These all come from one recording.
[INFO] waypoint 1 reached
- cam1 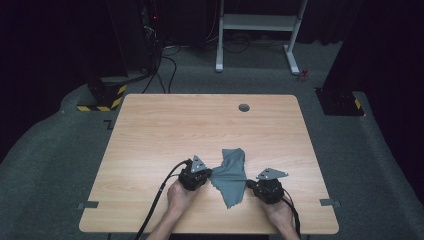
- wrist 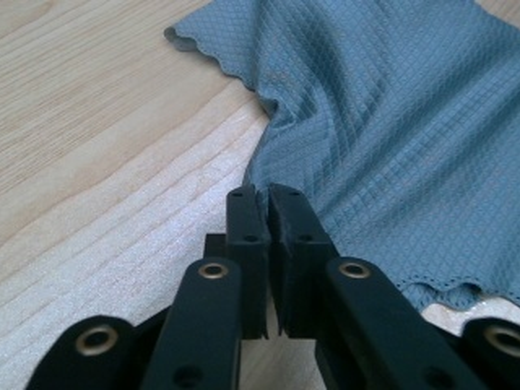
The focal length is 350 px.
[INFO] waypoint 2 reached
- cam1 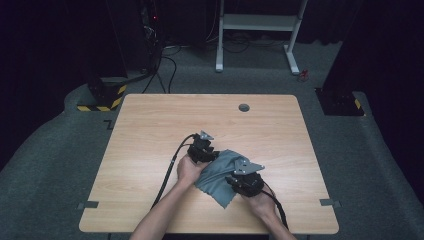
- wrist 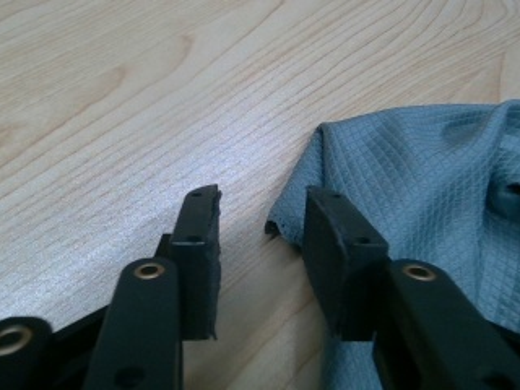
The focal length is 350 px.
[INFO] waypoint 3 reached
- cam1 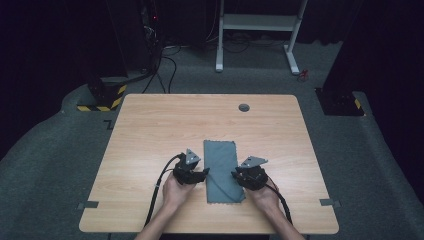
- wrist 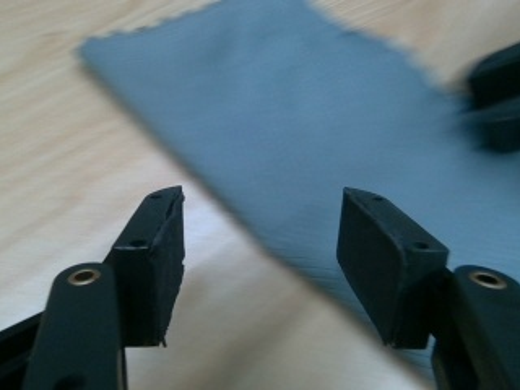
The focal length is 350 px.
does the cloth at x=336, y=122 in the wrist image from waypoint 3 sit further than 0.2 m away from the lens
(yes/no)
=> No
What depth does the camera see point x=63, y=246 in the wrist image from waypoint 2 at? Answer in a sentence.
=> Point x=63, y=246 in the wrist image from waypoint 2 sits about 0.104 m away.
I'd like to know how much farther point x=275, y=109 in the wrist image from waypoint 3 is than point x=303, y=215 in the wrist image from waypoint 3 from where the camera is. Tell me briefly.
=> Close to 0.026 m.
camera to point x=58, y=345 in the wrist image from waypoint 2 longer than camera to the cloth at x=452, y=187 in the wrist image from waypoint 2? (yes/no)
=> No
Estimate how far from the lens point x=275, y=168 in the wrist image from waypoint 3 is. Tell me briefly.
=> It's 0.144 m away.
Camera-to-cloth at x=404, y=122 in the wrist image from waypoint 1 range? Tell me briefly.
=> I'd estimate 0.118 m.
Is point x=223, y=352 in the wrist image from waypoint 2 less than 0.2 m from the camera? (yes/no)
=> Yes
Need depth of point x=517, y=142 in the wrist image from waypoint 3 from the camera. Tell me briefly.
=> It's about 0.143 m away.
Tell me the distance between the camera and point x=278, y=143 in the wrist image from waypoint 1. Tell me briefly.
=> I'd say 0.115 m.
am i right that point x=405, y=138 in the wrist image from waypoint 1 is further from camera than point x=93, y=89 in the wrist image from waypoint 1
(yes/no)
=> No
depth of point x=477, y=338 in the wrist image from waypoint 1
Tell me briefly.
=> It's about 0.058 m away.
